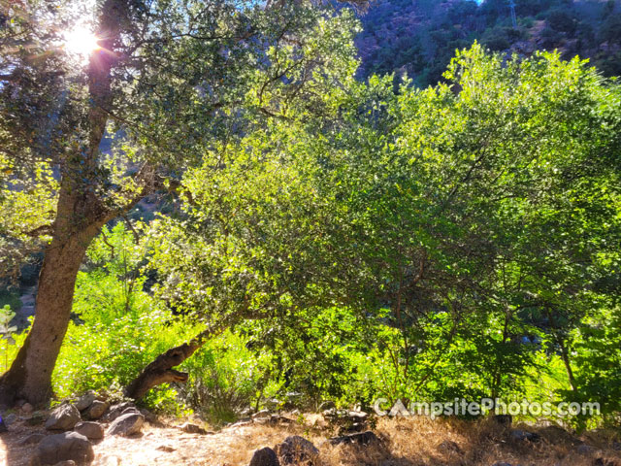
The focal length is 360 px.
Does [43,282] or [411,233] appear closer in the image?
[411,233]

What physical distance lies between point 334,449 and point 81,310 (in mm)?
16377

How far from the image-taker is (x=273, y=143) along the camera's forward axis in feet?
33.4

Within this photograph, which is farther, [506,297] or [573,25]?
[573,25]

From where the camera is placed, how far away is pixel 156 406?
9461 millimetres

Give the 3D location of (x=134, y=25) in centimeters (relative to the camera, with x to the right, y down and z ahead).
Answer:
(-340, -400, 701)

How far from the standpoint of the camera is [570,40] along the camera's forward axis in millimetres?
61188

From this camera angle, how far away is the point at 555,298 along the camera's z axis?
7.20 meters

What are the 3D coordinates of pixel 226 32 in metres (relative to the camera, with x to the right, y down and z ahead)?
(-1.79, -4.28, 7.75)

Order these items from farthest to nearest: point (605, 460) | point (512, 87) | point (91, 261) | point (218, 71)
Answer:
1. point (91, 261)
2. point (512, 87)
3. point (218, 71)
4. point (605, 460)

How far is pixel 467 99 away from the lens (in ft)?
30.2

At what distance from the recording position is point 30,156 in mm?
5992

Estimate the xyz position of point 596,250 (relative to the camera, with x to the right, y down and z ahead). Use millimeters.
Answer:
(6188, 389, 7855)

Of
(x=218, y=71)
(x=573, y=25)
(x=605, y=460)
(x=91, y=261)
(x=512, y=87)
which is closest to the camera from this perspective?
(x=605, y=460)

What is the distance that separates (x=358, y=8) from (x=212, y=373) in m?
13.1

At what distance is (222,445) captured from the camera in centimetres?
676

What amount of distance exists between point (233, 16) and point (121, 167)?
16.8 feet

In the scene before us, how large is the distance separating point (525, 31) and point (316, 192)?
267ft

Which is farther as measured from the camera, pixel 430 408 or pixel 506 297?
pixel 430 408

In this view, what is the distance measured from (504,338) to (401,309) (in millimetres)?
2665

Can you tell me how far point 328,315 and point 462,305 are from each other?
2.87 meters

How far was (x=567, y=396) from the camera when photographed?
6.82 m

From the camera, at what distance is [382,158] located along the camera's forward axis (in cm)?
745
